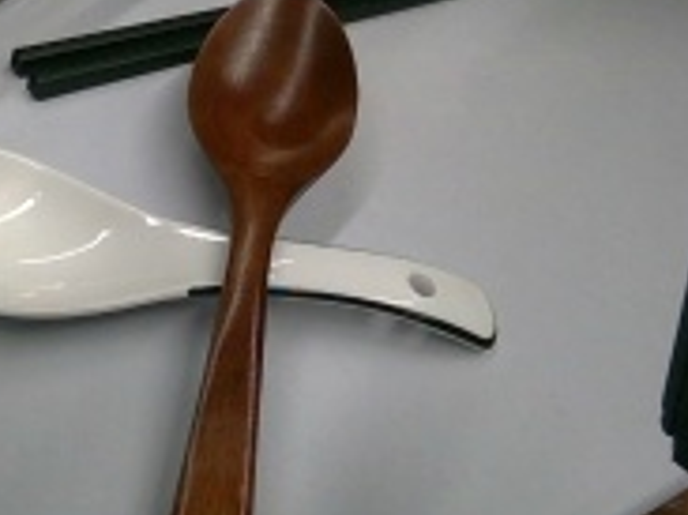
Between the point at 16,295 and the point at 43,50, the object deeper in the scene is the point at 43,50.
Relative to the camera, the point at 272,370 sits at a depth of 17 centimetres.
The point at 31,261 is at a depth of 16 centimetres.
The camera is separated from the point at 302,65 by 20 centimetres.
